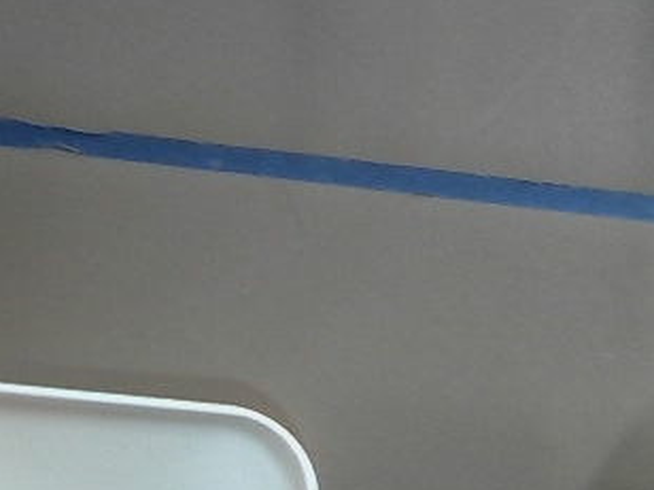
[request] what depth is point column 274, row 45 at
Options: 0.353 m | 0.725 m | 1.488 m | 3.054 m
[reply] 0.353 m
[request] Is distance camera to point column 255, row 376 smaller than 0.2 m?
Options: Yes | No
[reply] No
